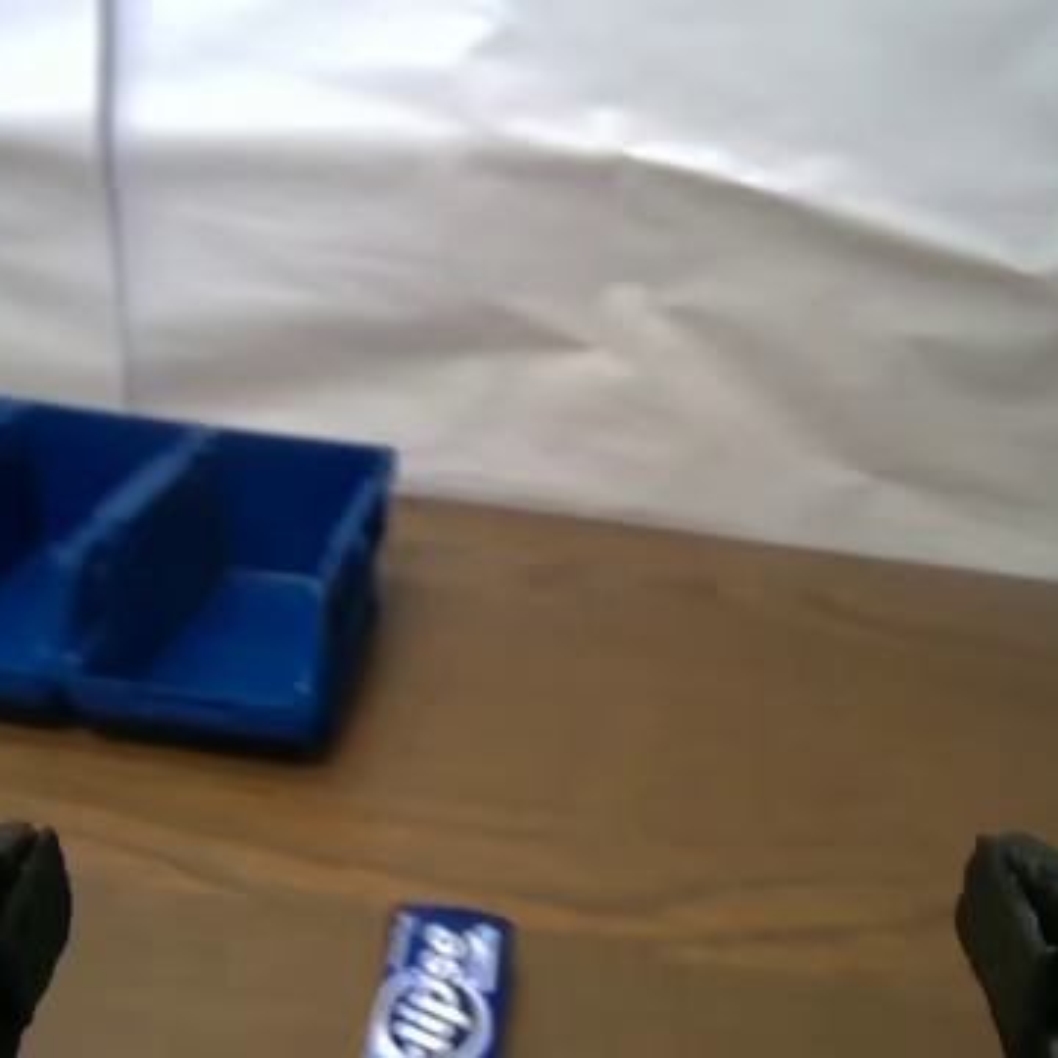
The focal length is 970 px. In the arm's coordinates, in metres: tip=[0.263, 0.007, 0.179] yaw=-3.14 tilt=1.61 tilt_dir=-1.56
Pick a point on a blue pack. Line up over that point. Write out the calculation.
Blue pack: pixel (442, 1003)
Spot straight below the gripper: below the image
Offset right in the image ≈ -0.008 m
Offset up in the image ≈ 0.109 m
Image right, in the arm's axes = (cos(yaw), sin(yaw)) = (cos(-3.14), sin(-3.14)) = (-1.000, -0.002)
Image up, in the arm's axes = (-sin(yaw), cos(yaw)) = (0.002, -1.000)
Move = offset right × image right + offset up × image up = -0.008 × (-1.000, -0.002) + 0.109 × (0.002, -1.000) = (0.008, -0.109) m
Target = tip + move = (0.263, 0.007) + (0.008, -0.109) = (0.271, -0.102) m
Distance to move = √(0.008² + (-0.109)²) = 0.109 m
Already lined up (within 0.02 m)? 0.109 ≥ 0.02, so no
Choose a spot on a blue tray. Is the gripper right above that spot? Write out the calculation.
Blue tray: pixel (95, 568)
Spot straight below the gripper: below the image
Offset right in the image ≈ -0.162 m
Offset up in the image ≈ 0.254 m
Image right, in the arm's axes = (cos(yaw), sin(yaw)) = (cos(-3.14), sin(-3.14)) = (-1.000, -0.002)
Image up, in the arm's axes = (-sin(yaw), cos(yaw)) = (0.002, -1.000)
Move = offset right × image right + offset up × image up = -0.162 × (-1.000, -0.002) + 0.254 × (0.002, -1.000) = (0.163, -0.254) m
Target = tip + move = (0.263, 0.007) + (0.163, -0.254) = (0.426, -0.247) m
Distance to move = √(0.163² + (-0.254)²) = 0.302 m
Lined up (within 0.02 m)? 0.302 ≥ 0.02, so no
